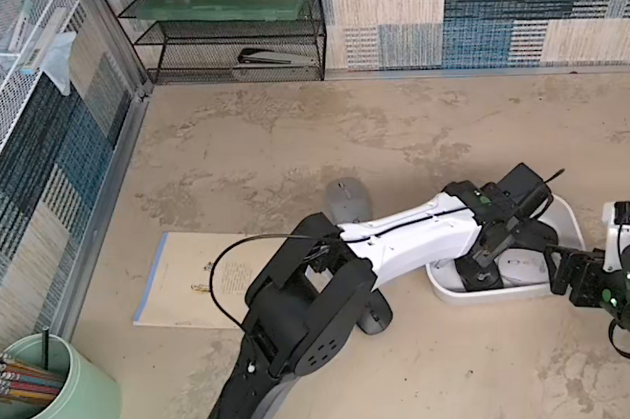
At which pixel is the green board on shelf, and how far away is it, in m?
(218, 1), 0.986 m
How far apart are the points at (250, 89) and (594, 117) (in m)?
0.69
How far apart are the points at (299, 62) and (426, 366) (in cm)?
57.6
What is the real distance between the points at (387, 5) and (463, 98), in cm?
23.5
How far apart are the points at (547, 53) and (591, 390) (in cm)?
66.6
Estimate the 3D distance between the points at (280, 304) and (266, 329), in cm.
2.9
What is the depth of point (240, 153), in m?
1.11
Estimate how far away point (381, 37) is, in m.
1.20
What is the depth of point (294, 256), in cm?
56.2
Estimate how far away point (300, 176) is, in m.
1.07
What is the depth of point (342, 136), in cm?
113.3
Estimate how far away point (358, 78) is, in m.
1.26
